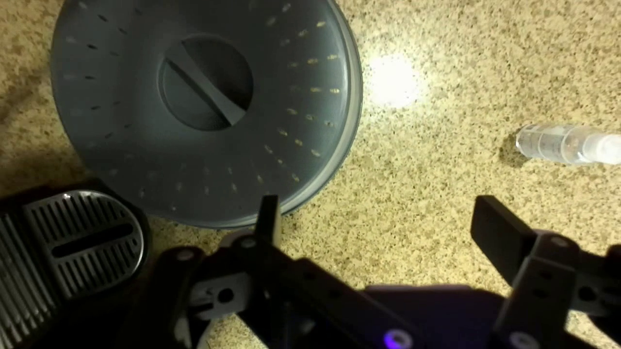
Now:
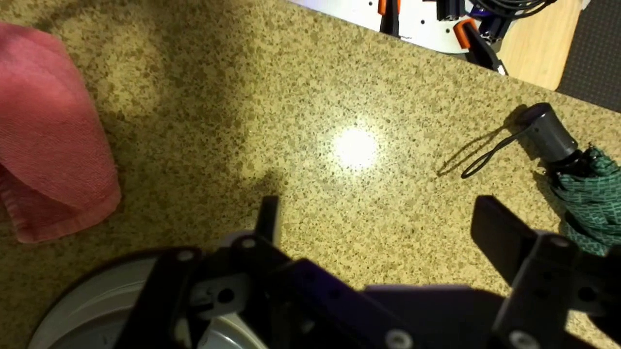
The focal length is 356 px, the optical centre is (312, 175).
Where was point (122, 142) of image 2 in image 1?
out of view
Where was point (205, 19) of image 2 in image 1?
out of view
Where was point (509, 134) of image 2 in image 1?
out of view
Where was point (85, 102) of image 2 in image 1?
out of view
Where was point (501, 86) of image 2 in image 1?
out of view
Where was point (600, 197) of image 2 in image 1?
out of view
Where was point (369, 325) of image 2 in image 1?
on the gripper
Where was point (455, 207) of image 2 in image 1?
out of view
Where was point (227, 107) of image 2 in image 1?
out of view
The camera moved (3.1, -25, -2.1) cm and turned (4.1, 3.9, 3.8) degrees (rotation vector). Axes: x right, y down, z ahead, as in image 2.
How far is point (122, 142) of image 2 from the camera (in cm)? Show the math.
Same point in image 1: out of view, so can't triangulate
Estimated depth ≈ 32.9 cm
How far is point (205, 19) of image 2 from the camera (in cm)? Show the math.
Same point in image 1: out of view, so can't triangulate
Estimated depth ≈ 33.3 cm
